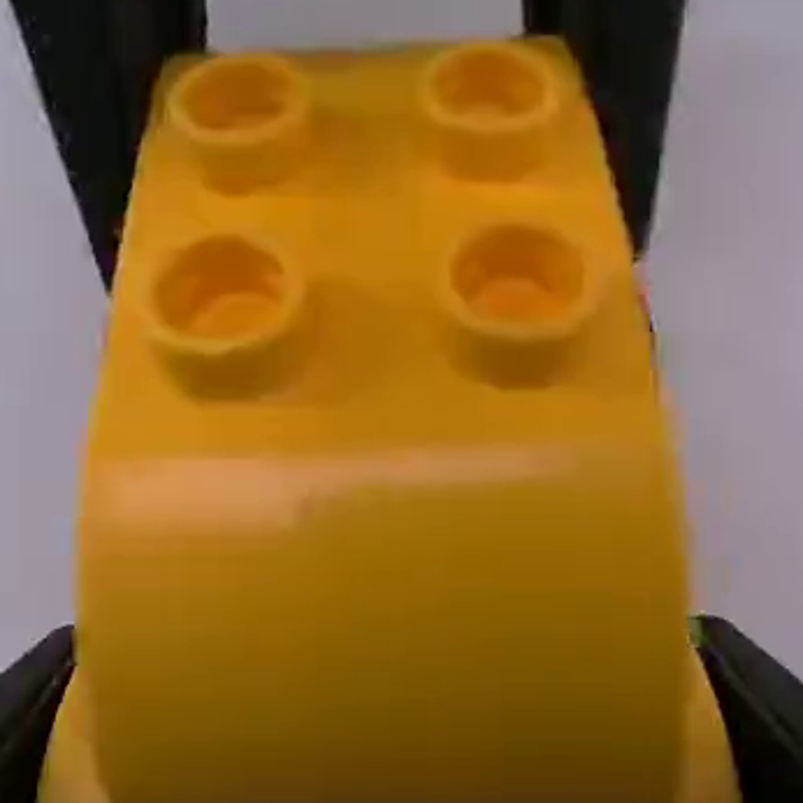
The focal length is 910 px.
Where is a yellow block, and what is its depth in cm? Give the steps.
Location: (381, 539)
Opposite edges: (89, 454), (664, 428)
Apparent span = sqrt((664 - 89)^2 + (454 - 428)^2) = 576 px
Real span: about 3.3 cm
Distance = focal length * real span / apparent span = 910 * 3.3 / 576 = 5.2 cm
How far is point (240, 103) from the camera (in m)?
0.064
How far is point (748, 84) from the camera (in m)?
0.162
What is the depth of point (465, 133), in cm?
6.0
